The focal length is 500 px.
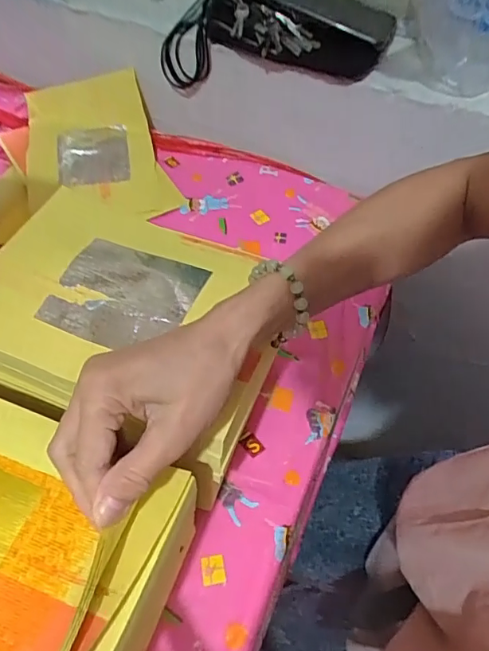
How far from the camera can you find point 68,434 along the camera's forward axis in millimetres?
269

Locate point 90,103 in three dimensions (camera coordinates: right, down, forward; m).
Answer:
(-0.207, -0.297, 0.674)

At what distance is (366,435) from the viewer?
1.162 m

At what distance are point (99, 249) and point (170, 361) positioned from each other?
0.587 feet

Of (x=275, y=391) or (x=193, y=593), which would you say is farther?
(x=275, y=391)

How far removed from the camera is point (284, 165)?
66.5 centimetres

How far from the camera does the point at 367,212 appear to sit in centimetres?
33.6

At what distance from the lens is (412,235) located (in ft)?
1.121

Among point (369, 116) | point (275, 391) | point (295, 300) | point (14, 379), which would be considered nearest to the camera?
point (295, 300)

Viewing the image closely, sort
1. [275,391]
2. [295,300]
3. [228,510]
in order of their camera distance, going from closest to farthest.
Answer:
[295,300] < [228,510] < [275,391]

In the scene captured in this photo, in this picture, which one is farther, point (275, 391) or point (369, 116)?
point (369, 116)

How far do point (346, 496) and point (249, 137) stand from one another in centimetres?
47.2

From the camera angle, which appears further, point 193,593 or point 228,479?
point 228,479

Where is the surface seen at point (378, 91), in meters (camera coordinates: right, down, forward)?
(0.144, -0.252, 0.540)

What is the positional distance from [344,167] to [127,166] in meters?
0.276

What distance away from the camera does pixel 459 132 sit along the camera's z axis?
532mm

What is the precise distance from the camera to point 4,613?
261mm

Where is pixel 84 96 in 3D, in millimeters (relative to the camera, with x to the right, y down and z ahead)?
(-213, -304, 667)

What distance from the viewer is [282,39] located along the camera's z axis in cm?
56.5

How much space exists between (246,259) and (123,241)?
101mm

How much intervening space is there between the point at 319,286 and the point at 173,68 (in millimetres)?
477

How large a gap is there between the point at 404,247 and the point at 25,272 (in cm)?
28.3

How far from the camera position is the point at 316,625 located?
0.539 m
